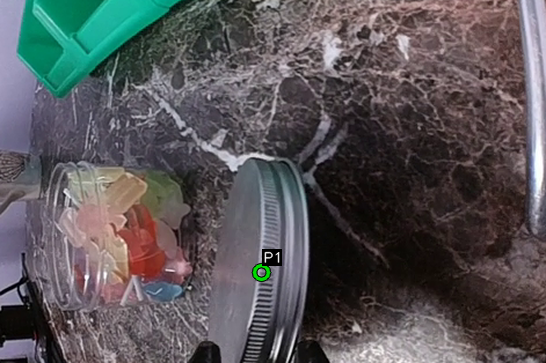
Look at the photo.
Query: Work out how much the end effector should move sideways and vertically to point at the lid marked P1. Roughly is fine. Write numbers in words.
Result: right: zero centimetres, up: two centimetres
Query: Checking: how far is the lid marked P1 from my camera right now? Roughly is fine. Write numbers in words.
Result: nine centimetres
